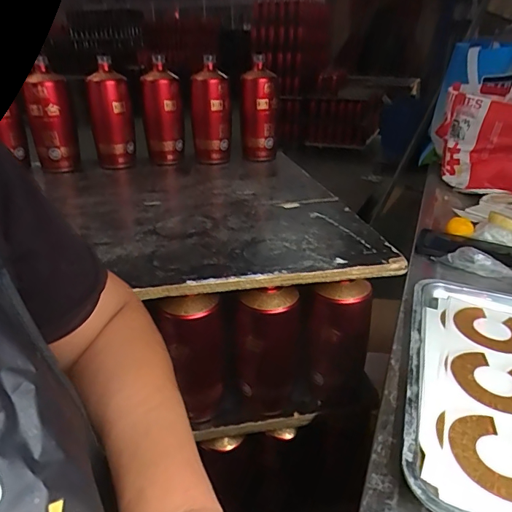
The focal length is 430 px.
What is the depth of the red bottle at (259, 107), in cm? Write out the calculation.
Endpoints: (260, 54), (257, 161)
Actual size: about 23.8 cm
Apparent size = sqrt((260 - 257)^2 + (161 - 54)^2) = 107 px
Depth = focal length * actual size / apparent size = 430 * 23.8 / 107 = 95.6 cm
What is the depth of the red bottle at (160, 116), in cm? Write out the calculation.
Endpoints: (158, 54), (167, 165)
Actual size: about 23.7 cm
Apparent size = sqrt((167 - 158)^2 + (165 - 54)^2) = 111 px
Depth = focal length * actual size / apparent size = 430 * 23.7 / 111 = 91.8 cm
